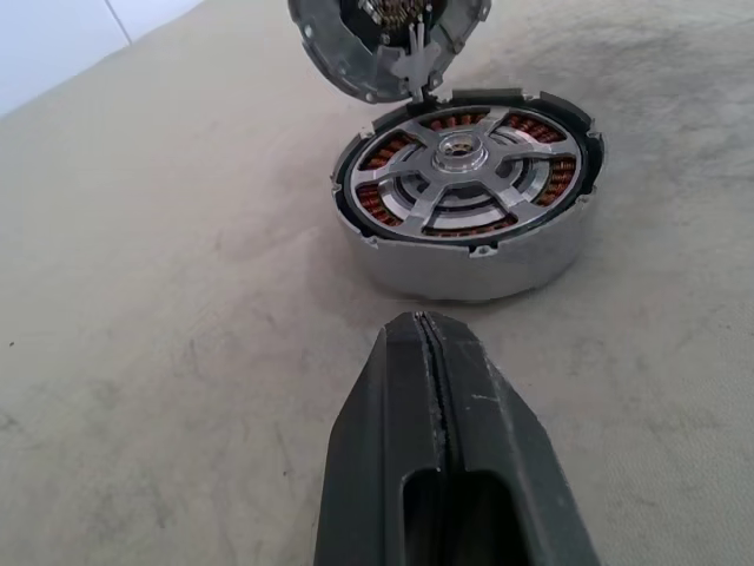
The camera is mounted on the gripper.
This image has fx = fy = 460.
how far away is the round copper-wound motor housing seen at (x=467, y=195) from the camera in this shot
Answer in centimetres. 14.6cm
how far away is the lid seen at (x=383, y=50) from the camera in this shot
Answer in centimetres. 16.1cm
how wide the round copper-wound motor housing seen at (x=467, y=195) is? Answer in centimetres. 8.4cm
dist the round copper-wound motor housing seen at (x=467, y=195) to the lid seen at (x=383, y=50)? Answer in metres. 0.062m
